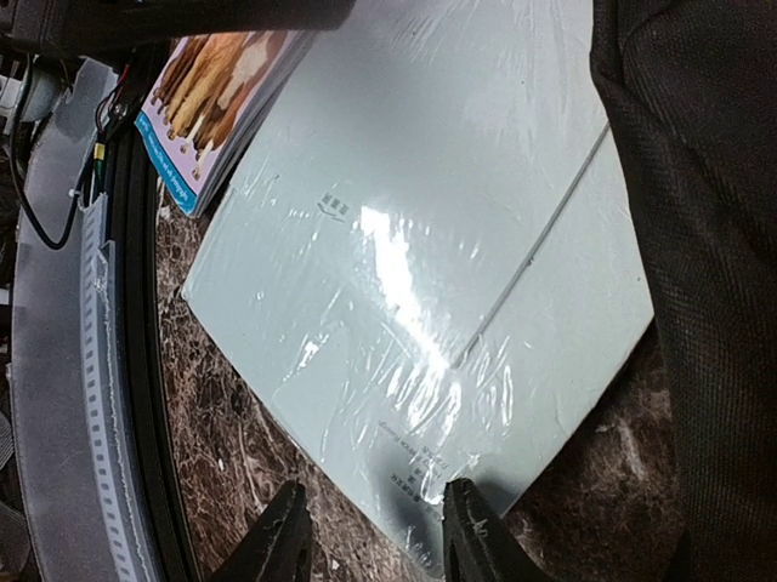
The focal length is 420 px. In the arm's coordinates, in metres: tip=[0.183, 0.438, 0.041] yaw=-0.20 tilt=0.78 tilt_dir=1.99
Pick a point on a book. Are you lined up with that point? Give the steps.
Book: at (211, 96)
Where the gripper would land if it went straight down: (401, 490)
Gap right in the image ≈ -0.109 m
Gap up in the image ≈ 0.168 m
Image right, in the arm's axes = (cos(yaw), sin(yaw)) = (cos(-0.20), sin(-0.20)) = (0.980, -0.199)
Image up, in the arm's axes = (-sin(yaw), cos(yaw)) = (0.199, 0.980)
Move = gap right × image right + gap up × image up = -0.109 × (0.980, -0.199) + 0.168 × (0.199, 0.980) = (-0.073, 0.186) m
Target = tip + move = (0.183, 0.438) + (-0.073, 0.186) = (0.110, 0.624) m
Distance to move = √((-0.073)² + 0.186²) = 0.200 m
Lined up (within 0.02 m)? 0.200 ≥ 0.02, so no
